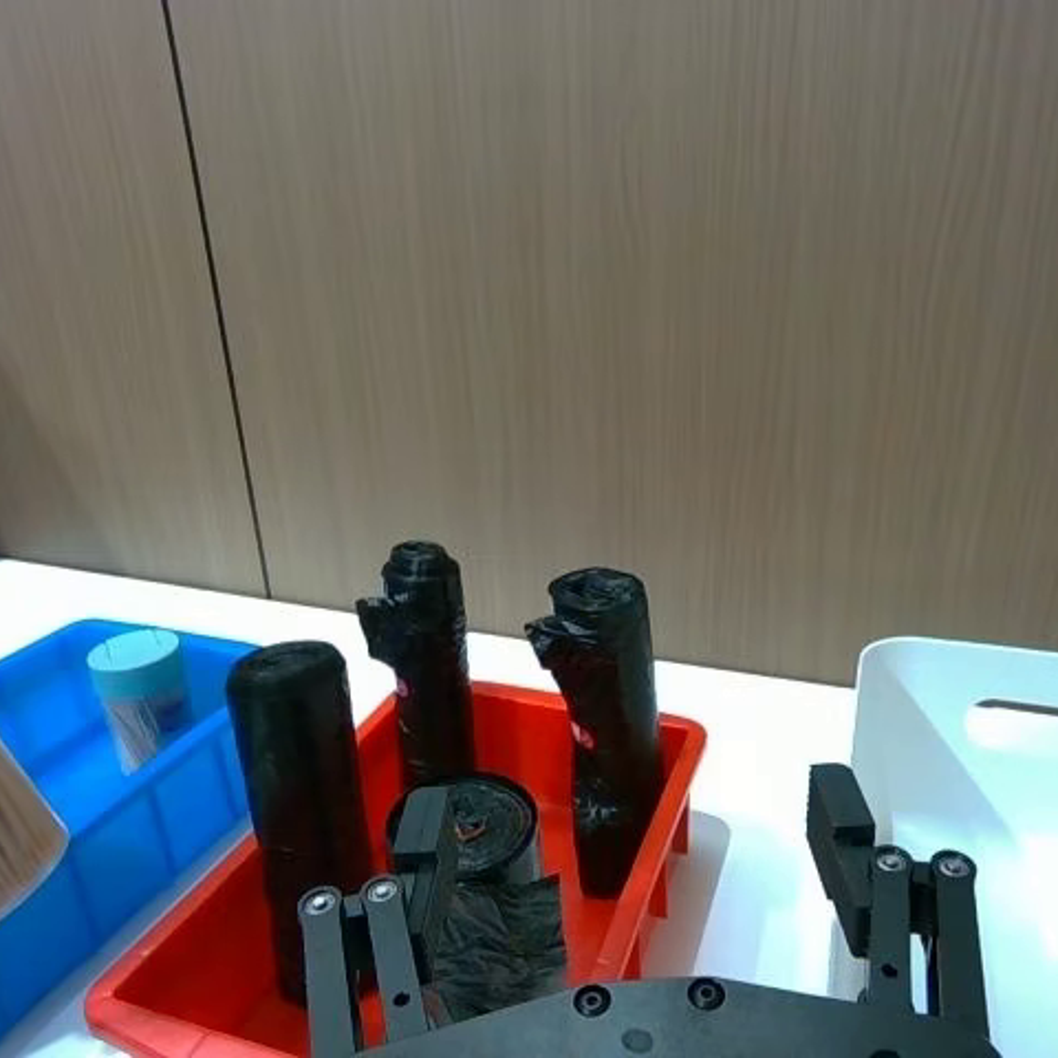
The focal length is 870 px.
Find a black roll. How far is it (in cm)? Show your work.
Position in the image: (289, 693)
Edges: (254, 828), (364, 812)
Apparent size = √((364 − 254)² + (828 − 812)²) = 111 px
True size ≈ 4.2 cm
Distance from the camera = focal length × true size / apparent size = 870 × 4.2 / 111 = 32.9 cm
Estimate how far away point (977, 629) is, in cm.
58.6
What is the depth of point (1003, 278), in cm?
50.5
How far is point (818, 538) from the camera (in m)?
0.596
